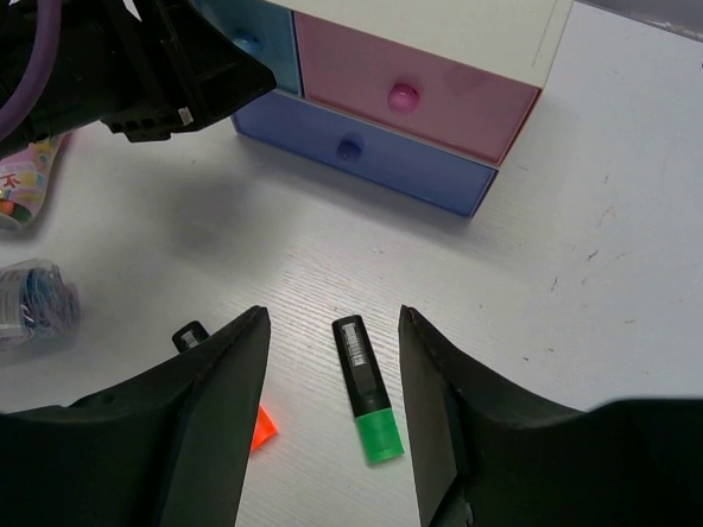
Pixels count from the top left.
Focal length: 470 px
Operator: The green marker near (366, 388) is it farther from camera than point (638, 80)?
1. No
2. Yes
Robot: 1. No
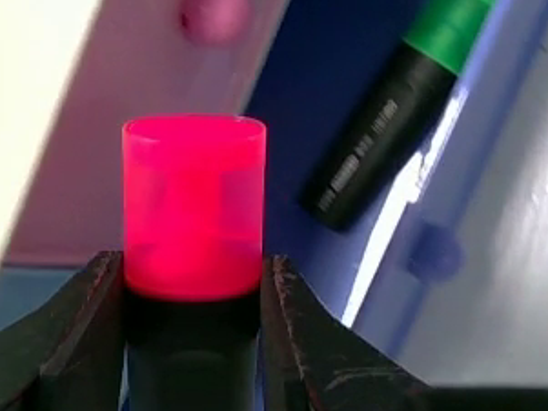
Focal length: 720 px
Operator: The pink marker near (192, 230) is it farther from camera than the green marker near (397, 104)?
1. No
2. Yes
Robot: 1. No
